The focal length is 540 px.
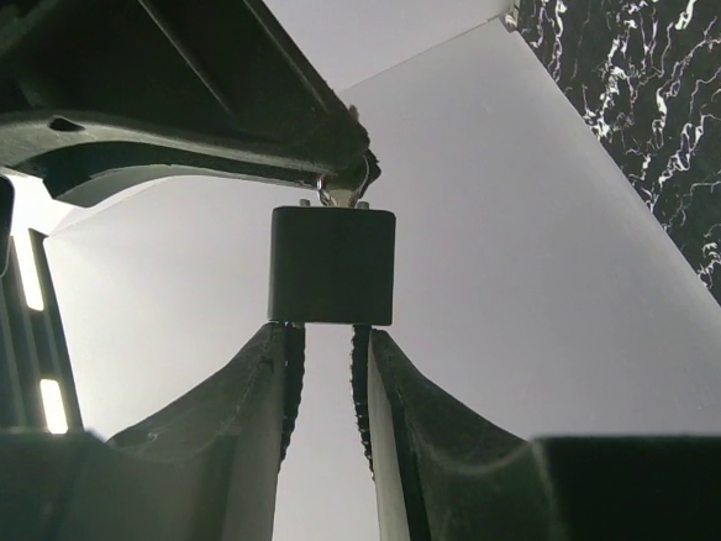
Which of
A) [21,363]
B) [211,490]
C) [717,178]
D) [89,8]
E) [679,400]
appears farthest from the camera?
[21,363]

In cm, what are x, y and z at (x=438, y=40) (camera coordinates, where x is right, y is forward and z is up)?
(14.2, 98.1, 42.1)

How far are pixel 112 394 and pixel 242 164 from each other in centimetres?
85.8

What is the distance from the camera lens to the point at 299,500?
79.0 centimetres

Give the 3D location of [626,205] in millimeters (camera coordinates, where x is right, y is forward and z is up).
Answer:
(408, 838, 100)

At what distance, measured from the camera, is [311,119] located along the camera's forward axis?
0.456 feet

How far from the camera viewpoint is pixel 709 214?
677 mm

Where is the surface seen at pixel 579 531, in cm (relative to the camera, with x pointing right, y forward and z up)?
(1.2, 3.1, -1.5)

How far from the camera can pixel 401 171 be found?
3.040 ft

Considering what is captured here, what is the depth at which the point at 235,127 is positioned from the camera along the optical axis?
0.461ft

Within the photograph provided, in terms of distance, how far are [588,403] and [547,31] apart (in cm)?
56.7

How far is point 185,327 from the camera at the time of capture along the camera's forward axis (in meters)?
0.909

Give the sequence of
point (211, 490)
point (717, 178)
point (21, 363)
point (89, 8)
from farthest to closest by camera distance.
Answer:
point (21, 363) → point (717, 178) → point (89, 8) → point (211, 490)

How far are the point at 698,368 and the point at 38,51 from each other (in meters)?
0.847

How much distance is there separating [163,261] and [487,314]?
572 millimetres

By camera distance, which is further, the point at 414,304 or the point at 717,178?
the point at 414,304

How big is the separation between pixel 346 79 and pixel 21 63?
2.896ft

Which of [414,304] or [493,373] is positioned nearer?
[493,373]

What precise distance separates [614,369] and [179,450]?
2.660ft

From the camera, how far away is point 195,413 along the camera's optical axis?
8.2 centimetres

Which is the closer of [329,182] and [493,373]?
[329,182]

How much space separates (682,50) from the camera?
58.9cm

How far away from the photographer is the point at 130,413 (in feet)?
2.878
